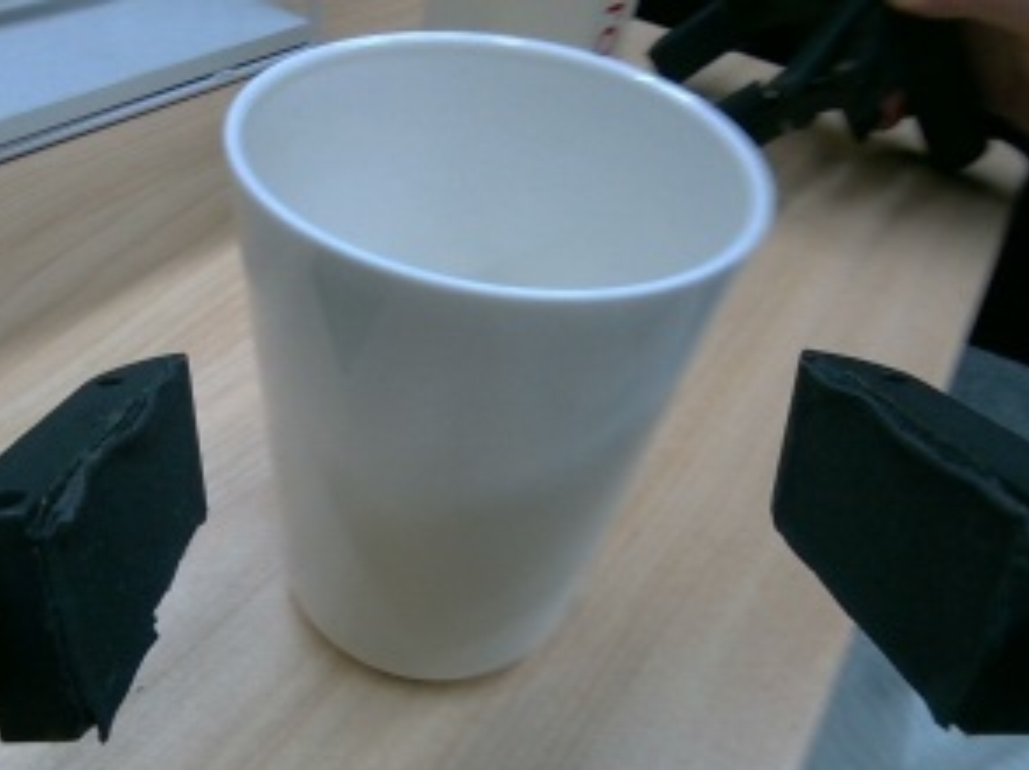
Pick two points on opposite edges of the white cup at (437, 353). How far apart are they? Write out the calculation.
Actual size ≈ 6.3 cm
Endpoints: (263, 379), (707, 315)
Size in pixels = √((707 − 263)² + (379 − 315)²) = 449 px
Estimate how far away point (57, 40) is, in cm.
31.8
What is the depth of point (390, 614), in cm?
13.7
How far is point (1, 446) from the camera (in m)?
0.189
